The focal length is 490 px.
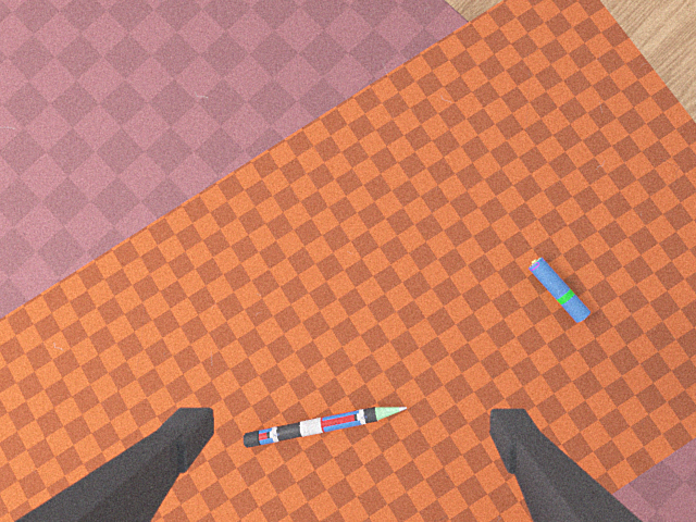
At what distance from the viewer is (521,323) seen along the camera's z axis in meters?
0.294

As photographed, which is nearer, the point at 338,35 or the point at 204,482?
the point at 204,482

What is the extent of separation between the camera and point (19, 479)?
32.2cm

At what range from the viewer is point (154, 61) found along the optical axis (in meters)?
0.346

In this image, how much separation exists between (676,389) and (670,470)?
0.153ft

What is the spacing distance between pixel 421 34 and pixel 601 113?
12.9 centimetres

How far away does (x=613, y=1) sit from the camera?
103.1cm

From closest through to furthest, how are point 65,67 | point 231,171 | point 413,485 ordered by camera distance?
point 413,485 < point 231,171 < point 65,67

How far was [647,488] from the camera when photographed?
0.274 m

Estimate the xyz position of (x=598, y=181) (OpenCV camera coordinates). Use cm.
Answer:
(15.9, -5.1, 29.9)

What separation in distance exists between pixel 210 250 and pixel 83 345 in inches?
3.93

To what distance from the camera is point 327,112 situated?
326 mm

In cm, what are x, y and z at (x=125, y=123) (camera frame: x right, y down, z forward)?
(-14.8, -9.2, 34.3)

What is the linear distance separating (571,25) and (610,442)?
265 millimetres

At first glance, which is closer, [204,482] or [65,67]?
[204,482]

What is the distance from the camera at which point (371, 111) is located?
0.323 metres

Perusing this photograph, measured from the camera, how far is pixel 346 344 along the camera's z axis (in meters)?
0.306

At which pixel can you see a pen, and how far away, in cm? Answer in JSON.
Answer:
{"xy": [318, 425], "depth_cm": 29.4}

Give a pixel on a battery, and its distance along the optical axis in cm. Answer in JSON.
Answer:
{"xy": [559, 289], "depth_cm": 28.4}
